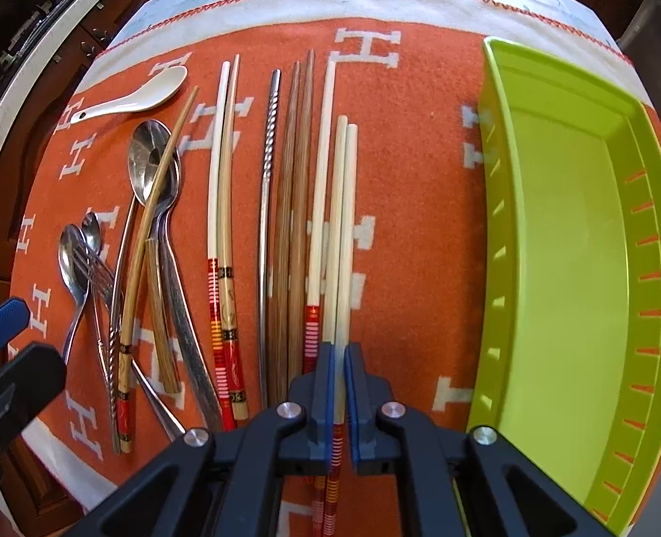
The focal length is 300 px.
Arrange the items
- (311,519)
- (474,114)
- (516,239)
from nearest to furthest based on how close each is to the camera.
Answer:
1. (516,239)
2. (311,519)
3. (474,114)

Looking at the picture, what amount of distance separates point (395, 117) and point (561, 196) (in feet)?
0.342

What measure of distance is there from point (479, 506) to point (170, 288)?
166 mm

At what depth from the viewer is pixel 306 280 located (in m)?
0.141

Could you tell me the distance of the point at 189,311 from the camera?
14.8cm

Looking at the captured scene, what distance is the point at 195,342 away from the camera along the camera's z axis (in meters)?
0.143

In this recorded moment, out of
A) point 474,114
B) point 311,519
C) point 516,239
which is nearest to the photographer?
point 516,239

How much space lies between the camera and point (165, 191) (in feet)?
0.503

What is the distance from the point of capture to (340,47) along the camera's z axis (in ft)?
0.538

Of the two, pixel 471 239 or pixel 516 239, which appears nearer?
pixel 516 239

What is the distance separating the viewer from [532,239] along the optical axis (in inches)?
4.94

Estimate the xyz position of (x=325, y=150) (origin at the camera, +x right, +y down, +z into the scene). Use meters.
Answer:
(-0.003, -0.062, 0.147)

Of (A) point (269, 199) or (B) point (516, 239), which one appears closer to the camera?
(B) point (516, 239)

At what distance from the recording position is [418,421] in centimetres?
7.2

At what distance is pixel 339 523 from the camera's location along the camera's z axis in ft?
0.384

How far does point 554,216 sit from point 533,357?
0.076 m

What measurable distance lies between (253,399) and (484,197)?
0.510 feet

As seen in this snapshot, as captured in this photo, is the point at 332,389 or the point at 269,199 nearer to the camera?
the point at 332,389

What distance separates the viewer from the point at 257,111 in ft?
0.535

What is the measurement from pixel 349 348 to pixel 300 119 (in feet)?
0.412

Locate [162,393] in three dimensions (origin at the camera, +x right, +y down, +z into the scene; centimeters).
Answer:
(-9.9, 7.3, 14.4)

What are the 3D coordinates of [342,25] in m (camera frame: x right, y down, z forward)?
(0.008, -0.182, 0.168)

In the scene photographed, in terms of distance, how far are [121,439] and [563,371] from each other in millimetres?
262
